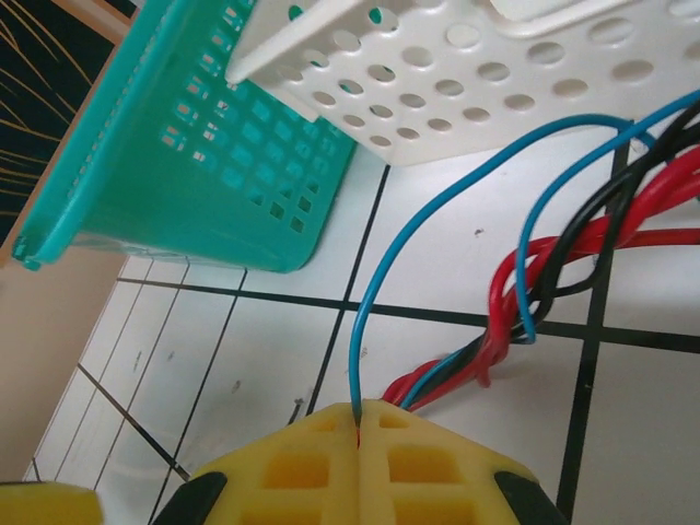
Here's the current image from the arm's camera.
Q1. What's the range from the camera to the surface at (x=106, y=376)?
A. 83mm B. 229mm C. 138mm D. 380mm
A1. D.

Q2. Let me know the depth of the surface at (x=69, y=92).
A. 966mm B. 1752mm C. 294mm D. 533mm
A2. D.

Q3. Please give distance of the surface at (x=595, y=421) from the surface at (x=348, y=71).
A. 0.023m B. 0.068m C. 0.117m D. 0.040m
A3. C.

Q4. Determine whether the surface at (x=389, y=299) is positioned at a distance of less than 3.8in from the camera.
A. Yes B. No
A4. B.

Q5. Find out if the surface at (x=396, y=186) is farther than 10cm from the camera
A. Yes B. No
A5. A.

